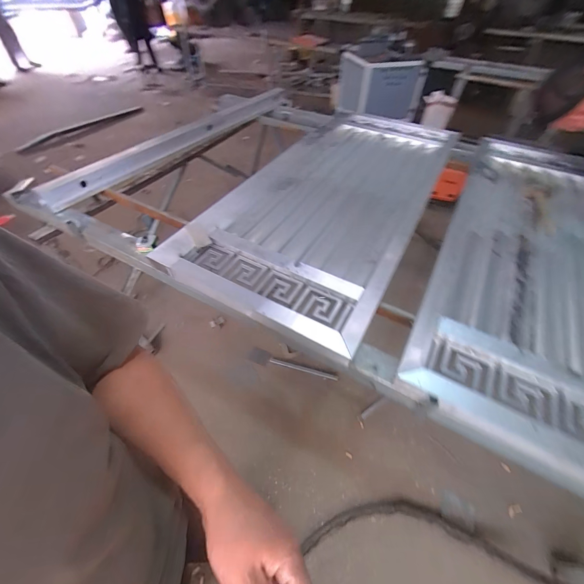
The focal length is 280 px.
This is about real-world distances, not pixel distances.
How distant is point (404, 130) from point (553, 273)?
4.036 ft

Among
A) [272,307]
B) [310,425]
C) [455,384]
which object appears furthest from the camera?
[310,425]

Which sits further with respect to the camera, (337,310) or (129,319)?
(337,310)

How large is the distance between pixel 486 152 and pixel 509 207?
559 mm

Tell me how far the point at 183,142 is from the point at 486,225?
4.855 ft

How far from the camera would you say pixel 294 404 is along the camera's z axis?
1.48 meters

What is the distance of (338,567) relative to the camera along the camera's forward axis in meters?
1.06

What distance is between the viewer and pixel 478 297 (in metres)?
0.81

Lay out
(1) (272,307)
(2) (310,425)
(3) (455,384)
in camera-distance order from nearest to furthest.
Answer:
(3) (455,384), (1) (272,307), (2) (310,425)

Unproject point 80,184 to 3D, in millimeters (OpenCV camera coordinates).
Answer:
(-897, -454, 1185)

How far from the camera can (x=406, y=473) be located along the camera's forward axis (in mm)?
1213

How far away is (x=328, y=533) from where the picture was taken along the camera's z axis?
1.11m

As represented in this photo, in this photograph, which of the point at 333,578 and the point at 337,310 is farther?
the point at 333,578

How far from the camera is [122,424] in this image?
292 mm

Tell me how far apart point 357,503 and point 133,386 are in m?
1.23

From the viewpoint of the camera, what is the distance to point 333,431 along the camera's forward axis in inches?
53.48

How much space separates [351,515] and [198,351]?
1.11 metres

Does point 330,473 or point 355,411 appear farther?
point 355,411

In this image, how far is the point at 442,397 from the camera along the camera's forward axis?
60.4 centimetres

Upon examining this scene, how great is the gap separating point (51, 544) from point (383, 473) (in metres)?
1.34

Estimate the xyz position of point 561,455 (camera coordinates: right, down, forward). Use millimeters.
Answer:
(511, 311, 530)

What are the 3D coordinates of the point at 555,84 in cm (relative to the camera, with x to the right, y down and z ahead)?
(92.4, -72.7, 97.8)

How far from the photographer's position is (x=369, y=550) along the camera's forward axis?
42.56 inches
